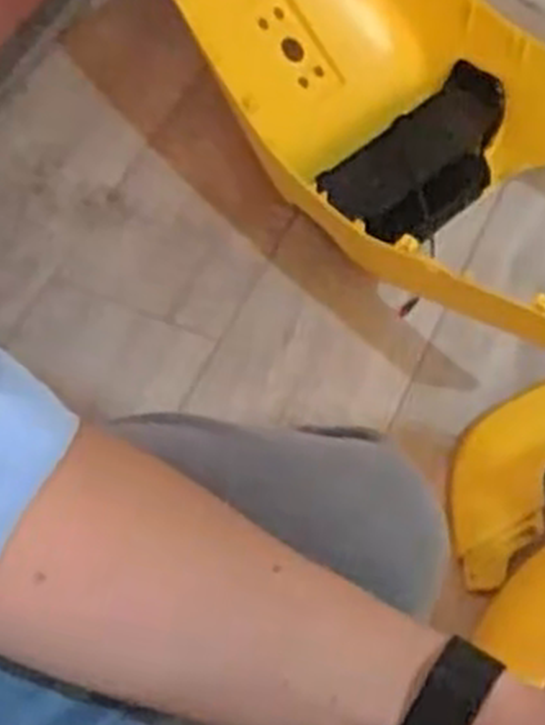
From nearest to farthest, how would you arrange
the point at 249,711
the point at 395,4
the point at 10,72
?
the point at 249,711 < the point at 395,4 < the point at 10,72

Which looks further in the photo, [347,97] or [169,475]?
[347,97]

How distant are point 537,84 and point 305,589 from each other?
88.2 centimetres

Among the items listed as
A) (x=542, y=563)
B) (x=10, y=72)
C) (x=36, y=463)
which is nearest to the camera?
(x=36, y=463)

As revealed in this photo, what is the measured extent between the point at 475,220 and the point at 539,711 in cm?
90.8

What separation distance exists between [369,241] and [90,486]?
25.01 inches

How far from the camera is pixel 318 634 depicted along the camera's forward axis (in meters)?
0.367

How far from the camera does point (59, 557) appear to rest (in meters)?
0.384

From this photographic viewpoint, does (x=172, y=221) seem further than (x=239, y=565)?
Yes

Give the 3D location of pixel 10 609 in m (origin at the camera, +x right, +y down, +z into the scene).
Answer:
(-0.093, 0.089, 0.393)

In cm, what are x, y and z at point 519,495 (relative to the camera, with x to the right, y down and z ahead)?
(23.4, 12.6, 100.2)

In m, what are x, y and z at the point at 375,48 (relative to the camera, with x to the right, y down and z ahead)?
(0.111, -0.335, 1.146)

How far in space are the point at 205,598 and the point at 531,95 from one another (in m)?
0.897

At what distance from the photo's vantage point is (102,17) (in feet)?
4.313

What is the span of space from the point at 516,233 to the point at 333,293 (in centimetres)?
23.0

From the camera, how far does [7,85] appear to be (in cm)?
126.6

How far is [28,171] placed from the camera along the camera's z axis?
1205 mm

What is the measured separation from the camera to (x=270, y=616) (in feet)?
1.211

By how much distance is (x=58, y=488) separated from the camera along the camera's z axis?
403 mm

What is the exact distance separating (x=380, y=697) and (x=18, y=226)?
0.908 metres

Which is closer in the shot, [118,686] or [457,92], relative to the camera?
[118,686]

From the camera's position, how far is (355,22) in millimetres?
1139

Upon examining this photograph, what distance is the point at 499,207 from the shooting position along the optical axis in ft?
3.973
